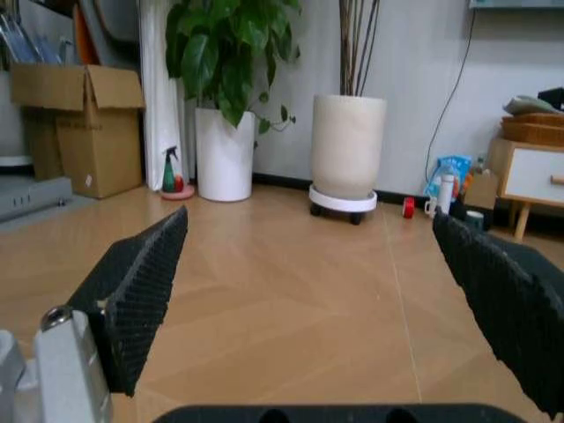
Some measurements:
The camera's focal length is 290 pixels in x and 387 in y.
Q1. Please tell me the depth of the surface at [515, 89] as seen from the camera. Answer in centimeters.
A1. I'd estimate 167.5 centimeters.

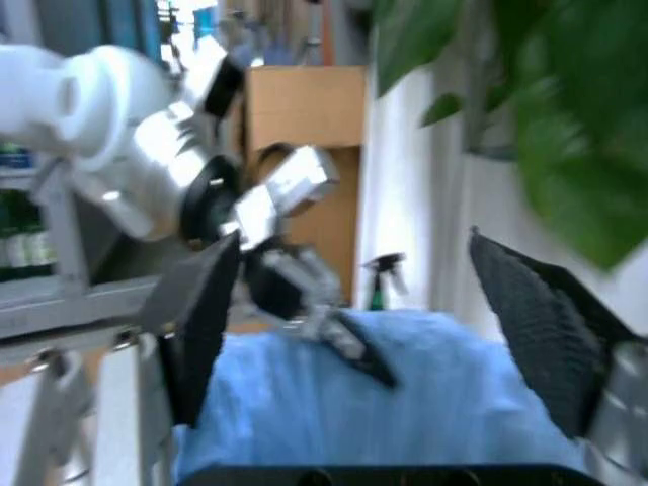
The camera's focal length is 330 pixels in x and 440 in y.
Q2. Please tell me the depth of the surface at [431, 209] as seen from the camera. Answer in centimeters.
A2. I'd estimate 79.9 centimeters.

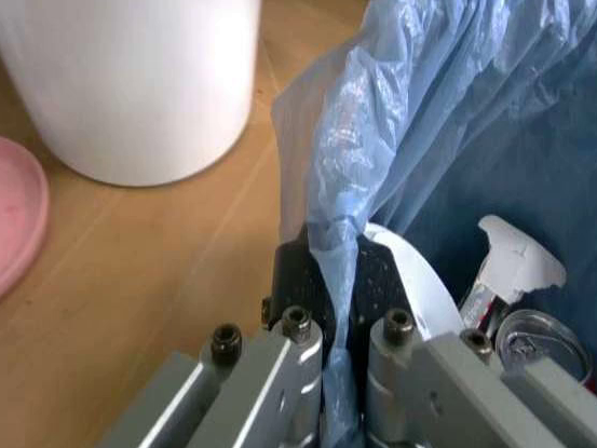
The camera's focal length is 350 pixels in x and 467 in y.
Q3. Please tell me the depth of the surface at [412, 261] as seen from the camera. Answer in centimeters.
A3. I'd estimate 21.2 centimeters.

